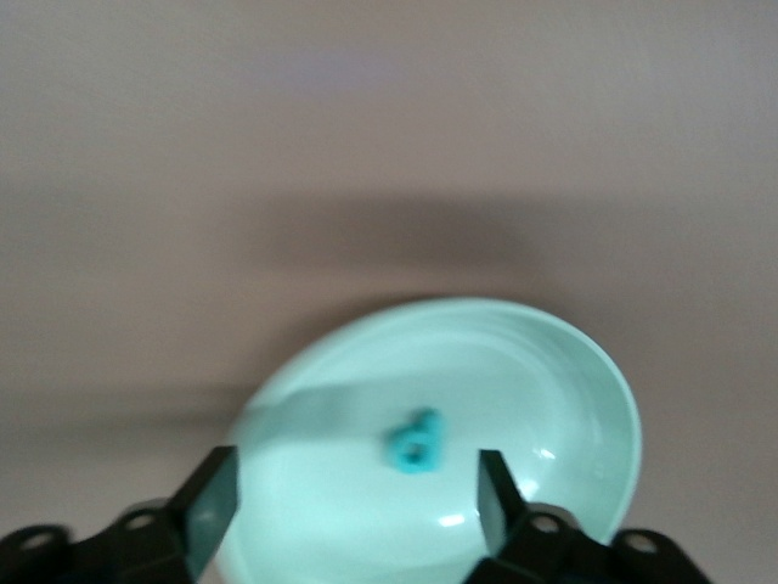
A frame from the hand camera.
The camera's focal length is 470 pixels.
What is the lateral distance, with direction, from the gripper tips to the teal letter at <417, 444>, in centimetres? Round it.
2 centimetres to the right

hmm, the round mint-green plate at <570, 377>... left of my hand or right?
right

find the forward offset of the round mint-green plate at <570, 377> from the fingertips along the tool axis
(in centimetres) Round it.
6 centimetres

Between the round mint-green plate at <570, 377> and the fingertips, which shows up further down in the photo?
the fingertips

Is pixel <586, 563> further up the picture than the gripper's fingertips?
no

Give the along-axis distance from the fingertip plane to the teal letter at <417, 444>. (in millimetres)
57 millimetres

